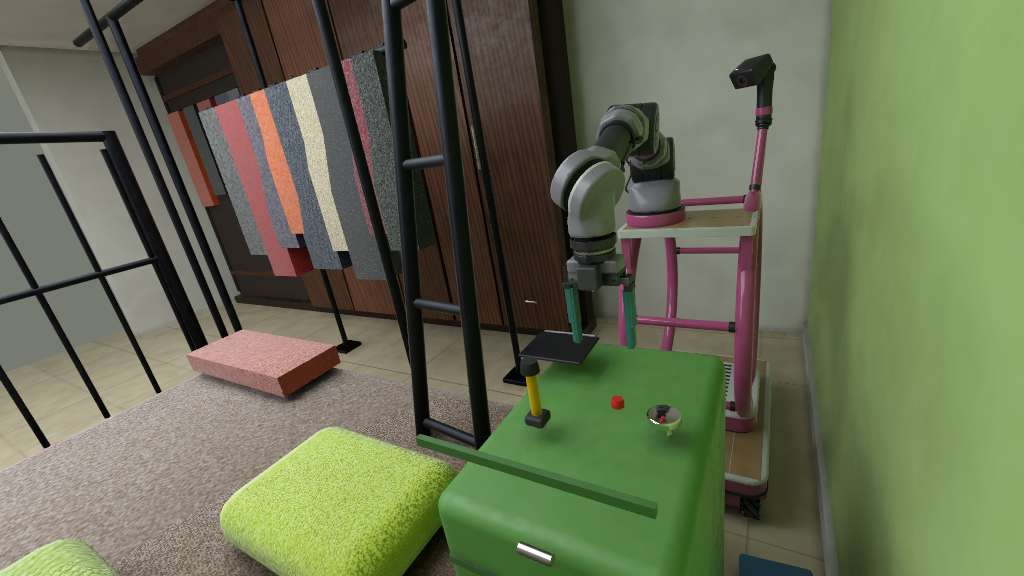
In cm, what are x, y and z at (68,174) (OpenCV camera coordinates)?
(-407.1, -104.2, 392.3)

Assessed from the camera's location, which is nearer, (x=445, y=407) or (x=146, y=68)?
(x=445, y=407)

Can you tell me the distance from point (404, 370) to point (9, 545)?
5.990 feet

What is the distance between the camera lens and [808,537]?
135.2cm

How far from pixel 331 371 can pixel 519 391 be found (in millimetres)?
1032

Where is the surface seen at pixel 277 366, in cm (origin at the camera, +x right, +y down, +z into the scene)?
(-88.0, 29.5, 160.4)

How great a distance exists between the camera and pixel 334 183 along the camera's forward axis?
6.621 feet

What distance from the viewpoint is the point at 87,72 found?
400.4cm

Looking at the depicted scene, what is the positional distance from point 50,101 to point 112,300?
349.6 centimetres

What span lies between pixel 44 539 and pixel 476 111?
201.9cm

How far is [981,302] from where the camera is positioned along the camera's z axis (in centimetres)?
44.9

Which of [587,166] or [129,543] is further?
[129,543]

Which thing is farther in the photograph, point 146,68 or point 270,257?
point 146,68

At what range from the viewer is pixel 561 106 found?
2.42 m

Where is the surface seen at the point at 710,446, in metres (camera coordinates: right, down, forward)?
(0.356, 0.284, 0.766)

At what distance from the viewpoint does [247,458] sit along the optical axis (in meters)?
1.28

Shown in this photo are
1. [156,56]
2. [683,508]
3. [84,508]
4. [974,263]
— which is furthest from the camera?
[156,56]

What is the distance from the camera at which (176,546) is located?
1.01 meters

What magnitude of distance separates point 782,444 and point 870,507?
957 millimetres

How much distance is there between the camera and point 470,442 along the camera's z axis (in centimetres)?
110.6

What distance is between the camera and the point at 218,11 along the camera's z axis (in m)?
3.36

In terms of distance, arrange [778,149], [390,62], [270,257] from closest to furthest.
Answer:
[390,62] → [778,149] → [270,257]

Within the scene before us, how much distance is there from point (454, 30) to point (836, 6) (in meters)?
1.78
